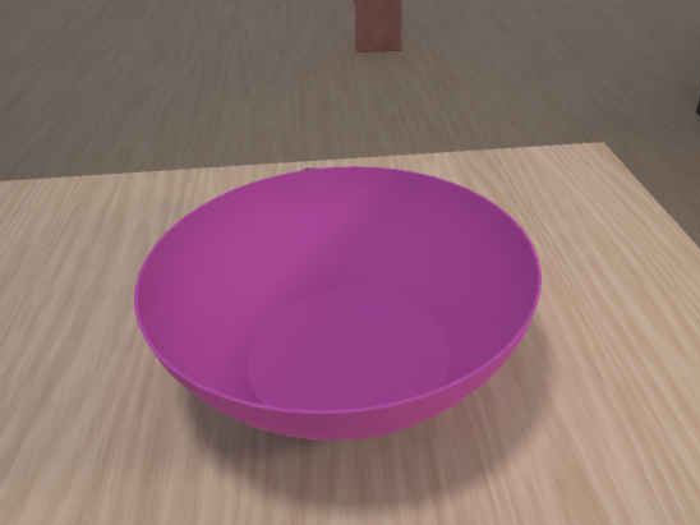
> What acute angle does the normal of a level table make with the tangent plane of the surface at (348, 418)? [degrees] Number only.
8
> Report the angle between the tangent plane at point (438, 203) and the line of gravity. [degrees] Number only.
20
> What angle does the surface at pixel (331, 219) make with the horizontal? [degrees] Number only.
58
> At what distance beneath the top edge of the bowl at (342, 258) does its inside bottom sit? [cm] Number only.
5.7
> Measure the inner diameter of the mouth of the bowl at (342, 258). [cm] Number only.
17.2
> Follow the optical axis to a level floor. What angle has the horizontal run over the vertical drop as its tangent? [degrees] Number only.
54
